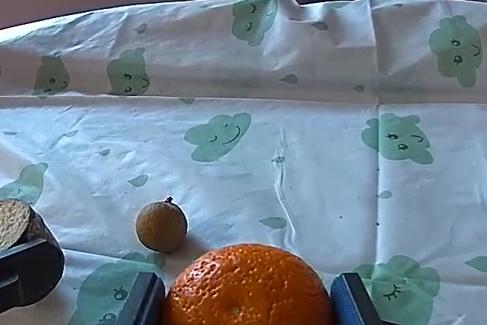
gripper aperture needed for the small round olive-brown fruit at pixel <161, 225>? approx. 3 cm
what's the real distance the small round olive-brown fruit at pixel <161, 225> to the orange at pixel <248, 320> approx. 13 cm
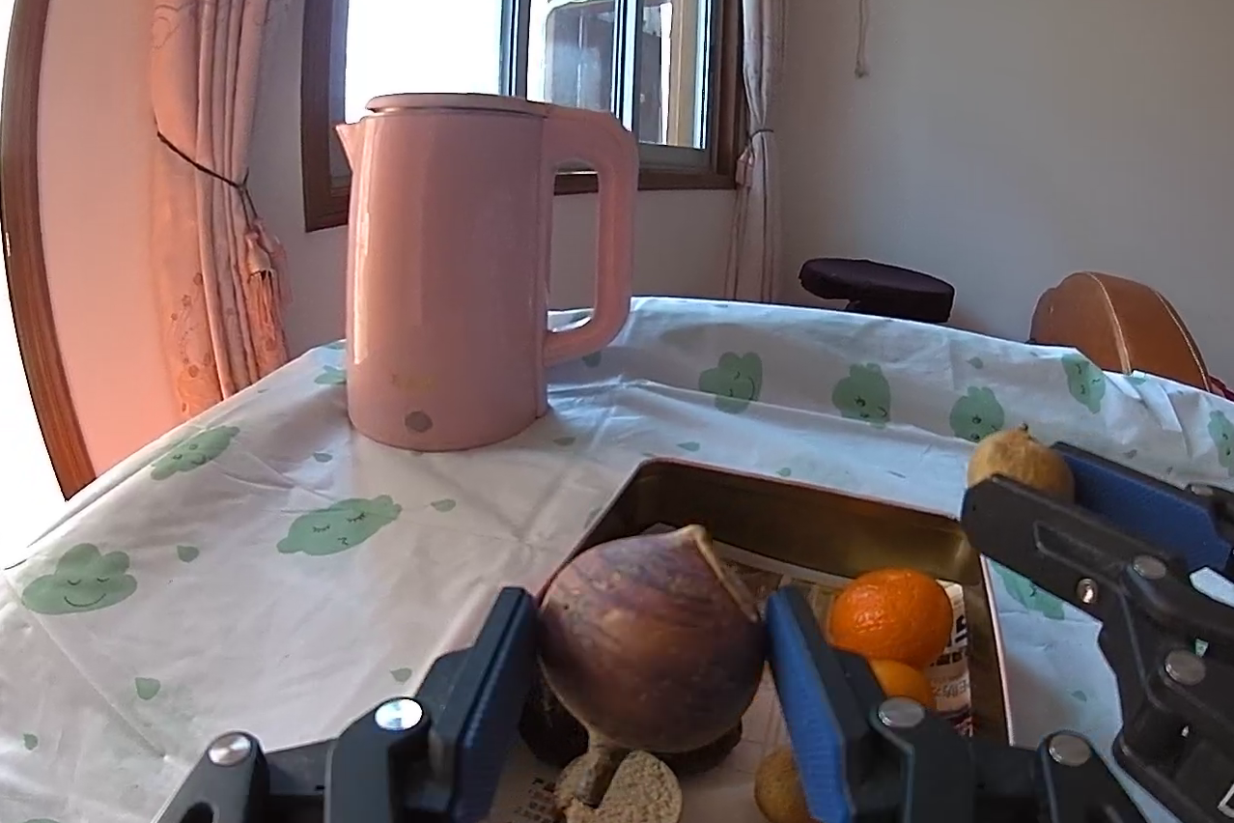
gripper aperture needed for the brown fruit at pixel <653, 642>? approx. 4 cm
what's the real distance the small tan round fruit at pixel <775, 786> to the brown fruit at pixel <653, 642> approx. 8 cm
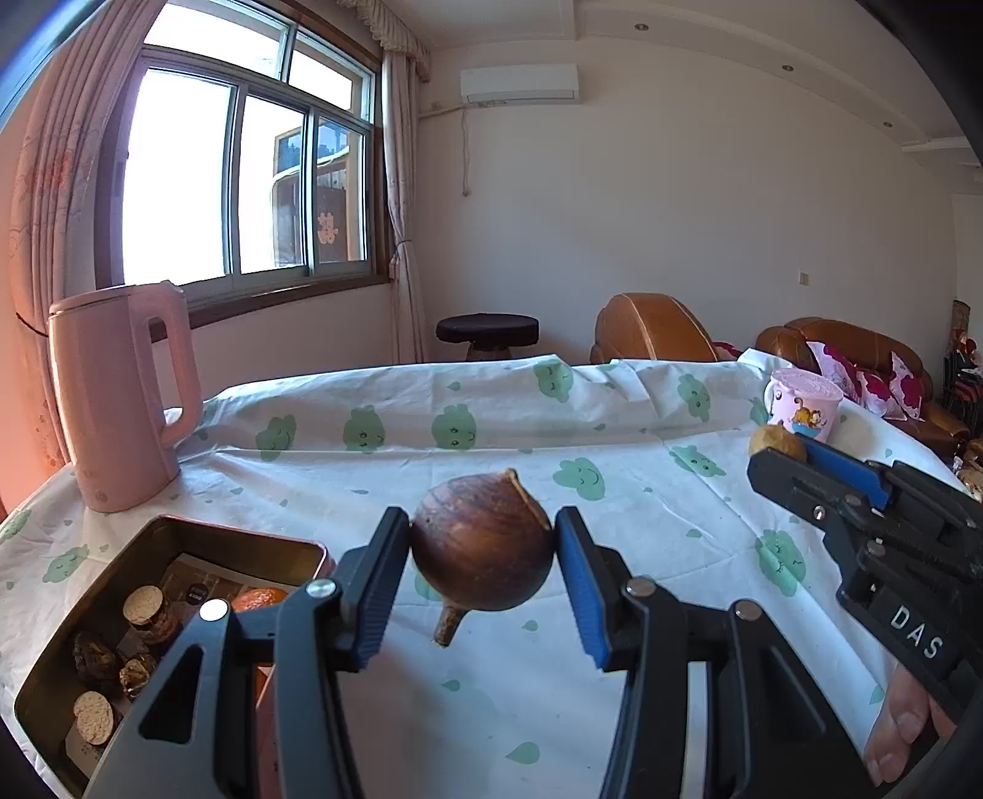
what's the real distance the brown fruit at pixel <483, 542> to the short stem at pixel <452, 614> approx. 3 cm
